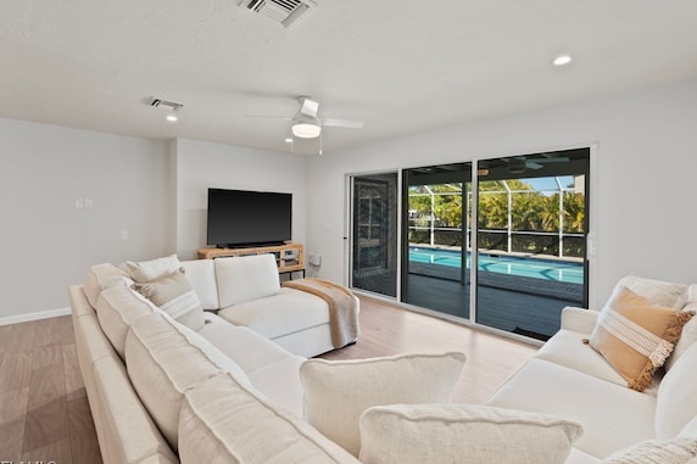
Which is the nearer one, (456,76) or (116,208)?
(456,76)

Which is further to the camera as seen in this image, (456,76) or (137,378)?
(456,76)

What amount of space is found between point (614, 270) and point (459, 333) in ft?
5.12

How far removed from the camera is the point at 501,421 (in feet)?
2.12

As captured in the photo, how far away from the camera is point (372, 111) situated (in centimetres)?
333

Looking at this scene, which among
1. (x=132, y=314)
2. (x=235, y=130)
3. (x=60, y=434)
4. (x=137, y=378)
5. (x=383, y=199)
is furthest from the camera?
(x=383, y=199)

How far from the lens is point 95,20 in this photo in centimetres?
185

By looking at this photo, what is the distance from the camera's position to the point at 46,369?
9.27 ft

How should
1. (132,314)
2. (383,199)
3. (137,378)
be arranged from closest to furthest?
(137,378)
(132,314)
(383,199)

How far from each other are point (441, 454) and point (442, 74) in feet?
8.18

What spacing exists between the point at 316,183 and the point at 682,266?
15.8ft

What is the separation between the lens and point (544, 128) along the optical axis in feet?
10.4

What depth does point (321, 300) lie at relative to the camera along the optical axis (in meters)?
3.11

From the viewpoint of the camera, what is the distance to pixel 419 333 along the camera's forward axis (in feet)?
11.7

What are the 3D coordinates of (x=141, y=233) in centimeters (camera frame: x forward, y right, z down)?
(483, -294, 1)

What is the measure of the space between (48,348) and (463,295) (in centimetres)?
460

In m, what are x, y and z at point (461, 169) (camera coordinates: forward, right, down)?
(3.95, 1.40, -0.77)

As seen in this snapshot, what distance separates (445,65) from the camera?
7.45 ft

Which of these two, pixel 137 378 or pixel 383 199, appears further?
pixel 383 199

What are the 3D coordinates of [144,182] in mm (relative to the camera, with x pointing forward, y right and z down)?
(4799, -2901, -722)

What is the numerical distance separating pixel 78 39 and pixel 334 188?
3776mm

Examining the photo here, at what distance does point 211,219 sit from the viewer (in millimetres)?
4773

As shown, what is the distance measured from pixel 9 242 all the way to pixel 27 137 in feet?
4.06
